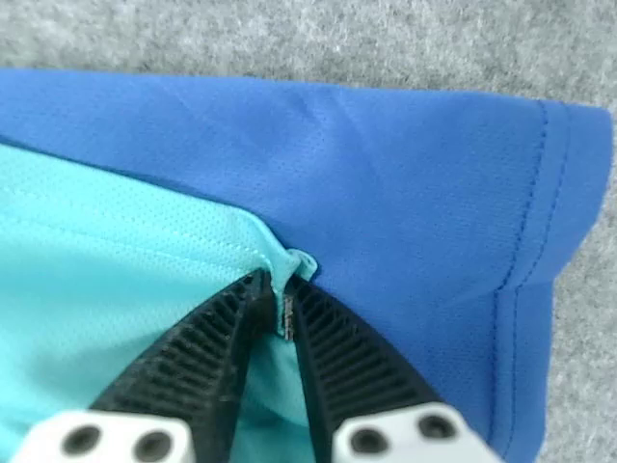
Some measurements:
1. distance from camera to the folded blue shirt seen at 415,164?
12 centimeters
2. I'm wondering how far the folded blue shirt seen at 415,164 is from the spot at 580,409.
12 centimeters
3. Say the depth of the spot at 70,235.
11 centimeters
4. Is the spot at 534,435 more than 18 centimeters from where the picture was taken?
No
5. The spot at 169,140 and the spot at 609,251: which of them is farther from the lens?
The spot at 609,251
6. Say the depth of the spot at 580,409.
16 centimeters
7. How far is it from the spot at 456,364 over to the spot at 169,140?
11 centimeters
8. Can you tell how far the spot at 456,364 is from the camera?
14 centimeters
